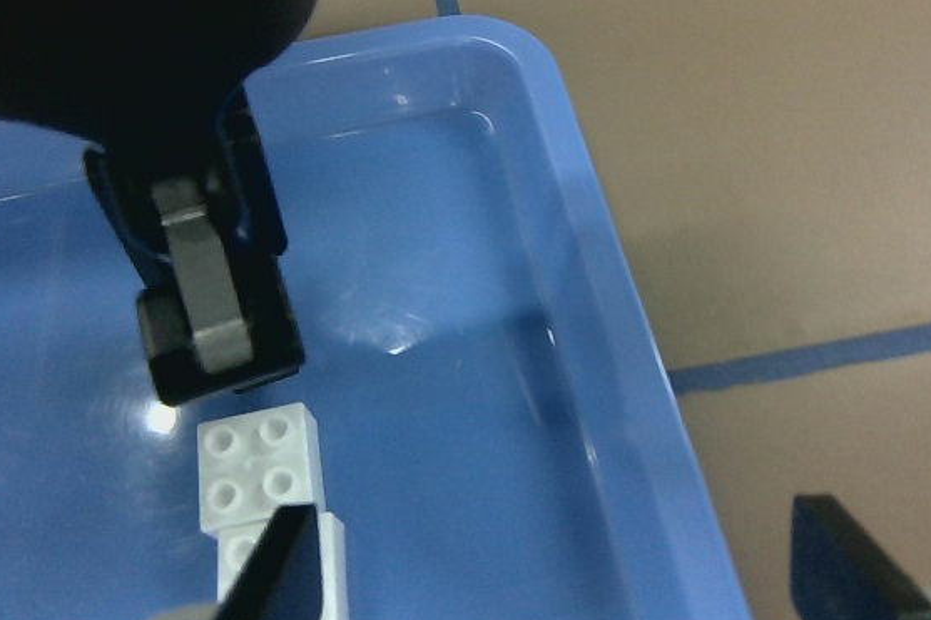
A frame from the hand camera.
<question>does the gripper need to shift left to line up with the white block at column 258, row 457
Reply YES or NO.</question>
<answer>YES</answer>
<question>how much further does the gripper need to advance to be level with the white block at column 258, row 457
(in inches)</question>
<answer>3.2 inches</answer>
